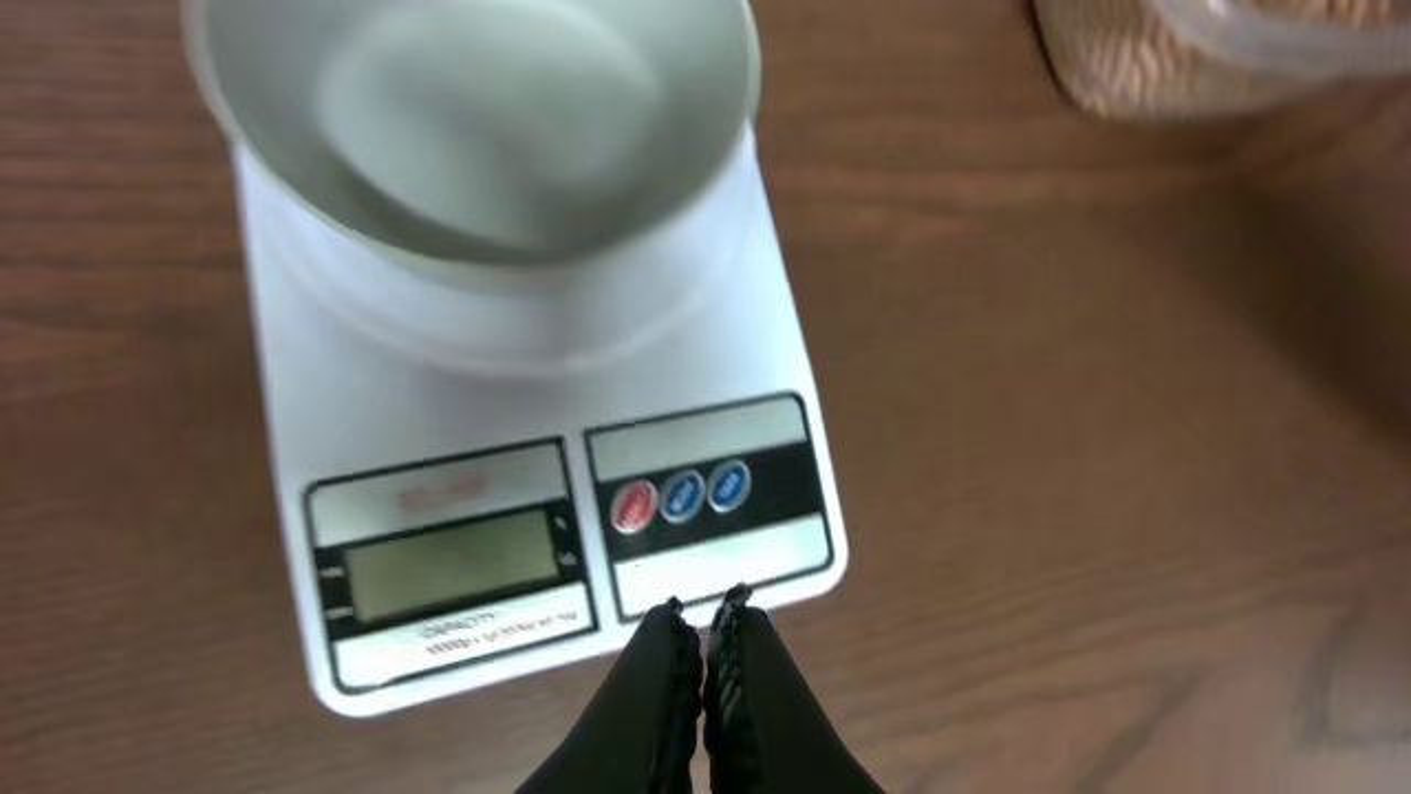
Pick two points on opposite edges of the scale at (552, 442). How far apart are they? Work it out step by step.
Real span ≈ 15.1 cm
Opposite edges: (271, 437), (804, 346)
Span in the image = √((804 - 271)² + (437 - 346)²) = 541 px
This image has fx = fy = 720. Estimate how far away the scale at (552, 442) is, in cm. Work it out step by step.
Distance from the camera = focal length × real span / span in the image = 720 × 15.1 / 541 = 20.1 cm
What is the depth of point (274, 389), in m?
0.186
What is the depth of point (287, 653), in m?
0.193
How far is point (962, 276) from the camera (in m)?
0.273
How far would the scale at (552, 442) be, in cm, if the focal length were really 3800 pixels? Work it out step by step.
Distance from the camera = focal length × real span / span in the image = 3800 × 15.1 / 541 = 106.1 cm
